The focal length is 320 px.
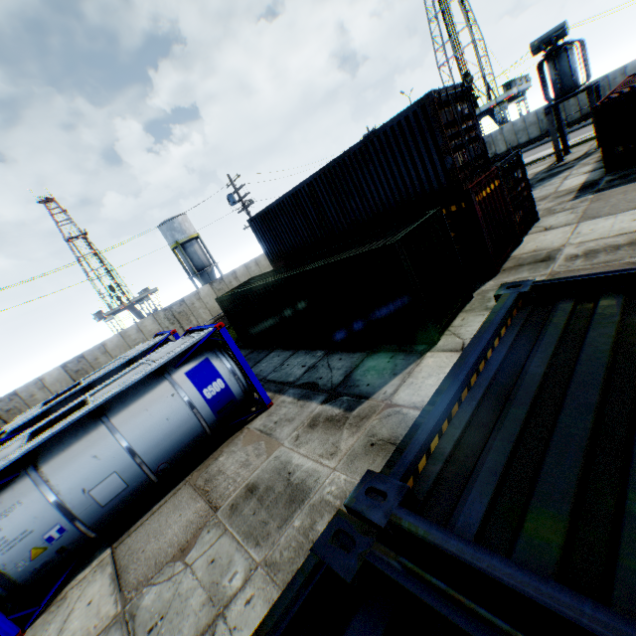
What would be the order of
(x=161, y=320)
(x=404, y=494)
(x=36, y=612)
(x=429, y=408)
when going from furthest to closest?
1. (x=161, y=320)
2. (x=36, y=612)
3. (x=429, y=408)
4. (x=404, y=494)

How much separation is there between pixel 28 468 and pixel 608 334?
971 cm

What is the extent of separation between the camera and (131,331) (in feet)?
73.3

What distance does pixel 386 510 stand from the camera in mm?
1582

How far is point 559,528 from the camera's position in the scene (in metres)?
1.29

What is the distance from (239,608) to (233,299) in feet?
41.8

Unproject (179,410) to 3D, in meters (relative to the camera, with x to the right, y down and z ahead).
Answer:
(-3.59, 2.41, 8.24)

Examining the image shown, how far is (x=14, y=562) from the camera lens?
6223mm

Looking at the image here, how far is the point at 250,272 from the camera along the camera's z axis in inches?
1115

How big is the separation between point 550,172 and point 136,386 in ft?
84.3

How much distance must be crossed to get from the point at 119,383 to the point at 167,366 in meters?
1.28

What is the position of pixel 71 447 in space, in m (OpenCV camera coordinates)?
(-5.47, 2.87, 7.05)

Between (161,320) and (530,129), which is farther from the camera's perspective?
(530,129)

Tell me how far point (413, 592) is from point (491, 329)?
1.93 meters

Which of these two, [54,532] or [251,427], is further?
[251,427]

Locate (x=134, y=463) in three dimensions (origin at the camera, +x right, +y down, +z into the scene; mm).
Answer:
(-4360, 3462, 7562)

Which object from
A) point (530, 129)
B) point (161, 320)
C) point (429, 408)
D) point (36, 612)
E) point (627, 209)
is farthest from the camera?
point (530, 129)

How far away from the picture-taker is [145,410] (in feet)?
25.8

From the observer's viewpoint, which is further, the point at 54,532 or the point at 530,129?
the point at 530,129

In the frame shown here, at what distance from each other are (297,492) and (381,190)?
412 inches

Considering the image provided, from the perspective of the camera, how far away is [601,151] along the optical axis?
567 inches

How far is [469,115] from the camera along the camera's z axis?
35.4 ft

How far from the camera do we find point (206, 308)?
25672 millimetres
